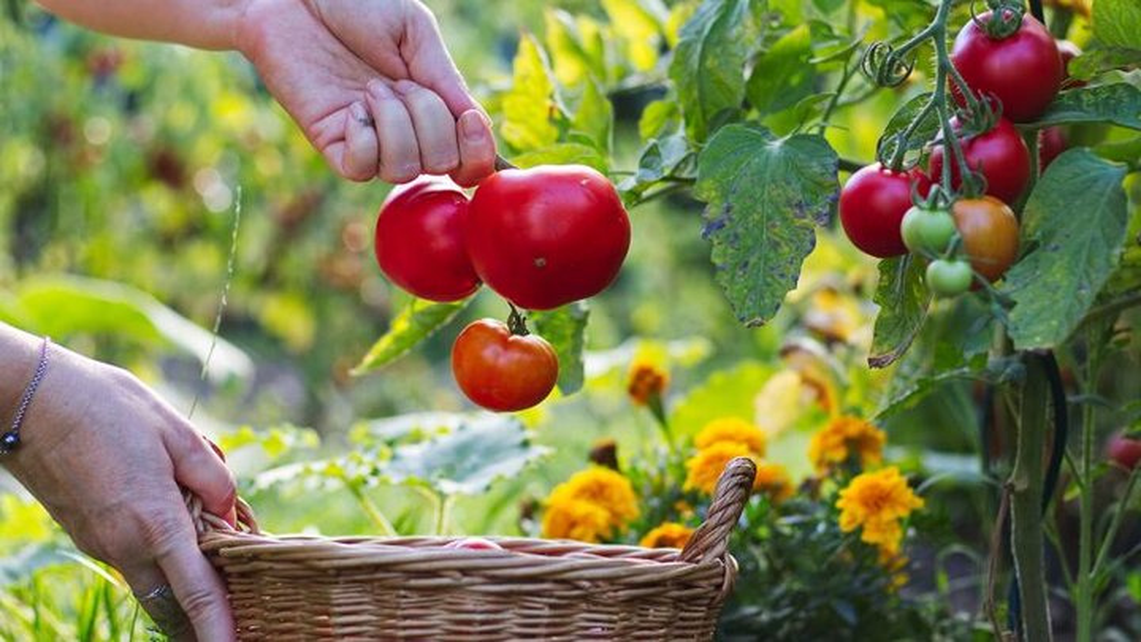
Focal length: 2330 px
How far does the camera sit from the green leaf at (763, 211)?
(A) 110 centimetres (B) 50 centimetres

(A) 110 centimetres

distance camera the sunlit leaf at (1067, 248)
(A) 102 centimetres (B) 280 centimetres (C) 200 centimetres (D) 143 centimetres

(A) 102 centimetres

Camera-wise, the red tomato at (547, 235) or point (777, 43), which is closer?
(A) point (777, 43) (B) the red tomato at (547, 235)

(B) the red tomato at (547, 235)

